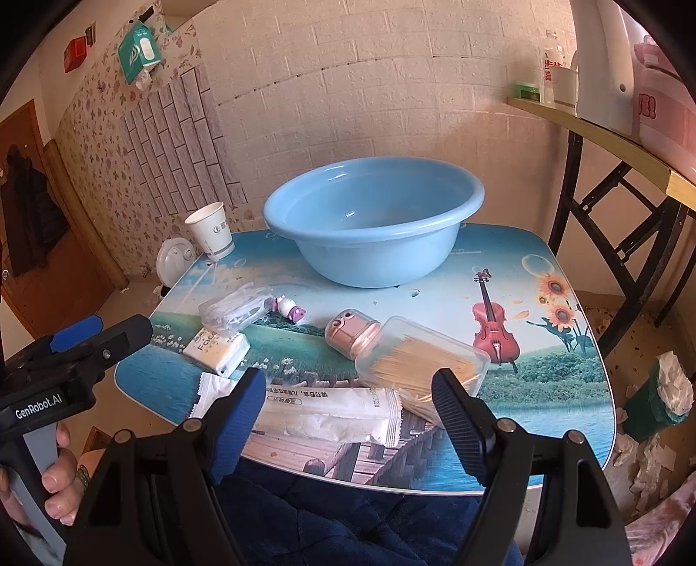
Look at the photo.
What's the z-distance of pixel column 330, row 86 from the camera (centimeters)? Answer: Somewhere near 56.8 centimeters.
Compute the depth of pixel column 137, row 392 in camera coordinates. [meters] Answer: About 0.236 meters from the camera.
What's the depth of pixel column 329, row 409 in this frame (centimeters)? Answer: Its depth is about 18.3 centimeters.
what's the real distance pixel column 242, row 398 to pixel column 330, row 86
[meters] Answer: My estimate is 0.791 meters.
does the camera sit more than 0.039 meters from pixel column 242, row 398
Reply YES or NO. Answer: YES
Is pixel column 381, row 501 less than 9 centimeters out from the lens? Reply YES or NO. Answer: NO
